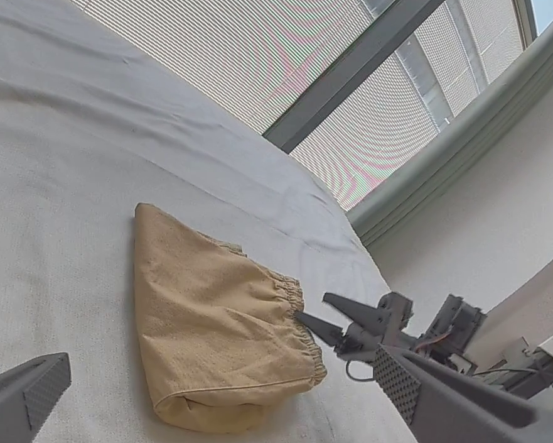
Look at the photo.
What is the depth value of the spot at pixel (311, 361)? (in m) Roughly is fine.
0.39 meters

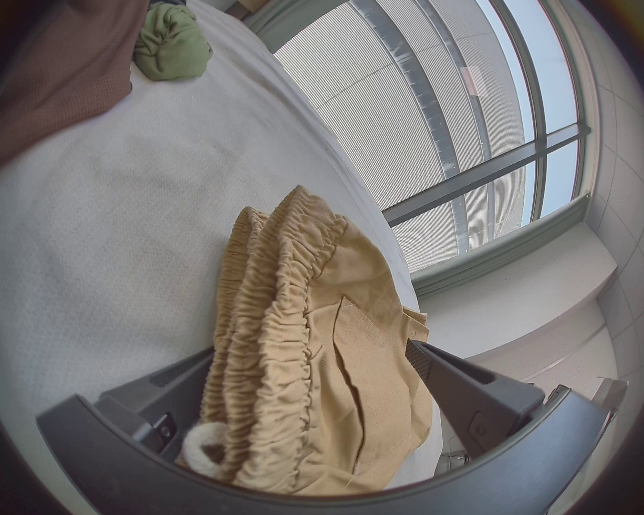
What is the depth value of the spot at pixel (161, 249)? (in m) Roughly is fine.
0.07 meters

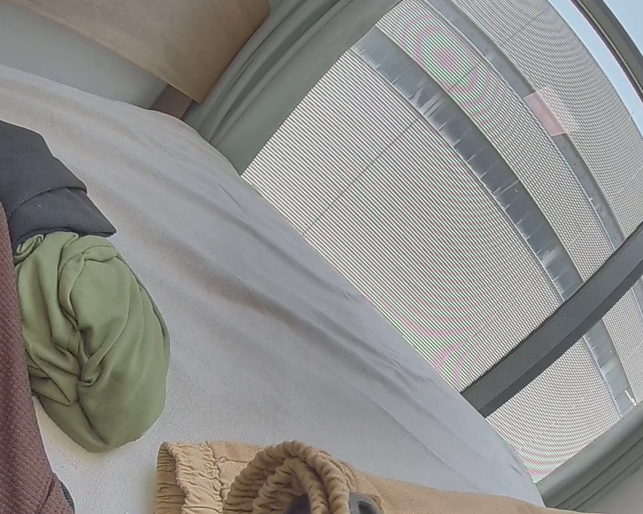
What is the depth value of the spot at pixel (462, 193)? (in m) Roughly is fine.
1.15 meters

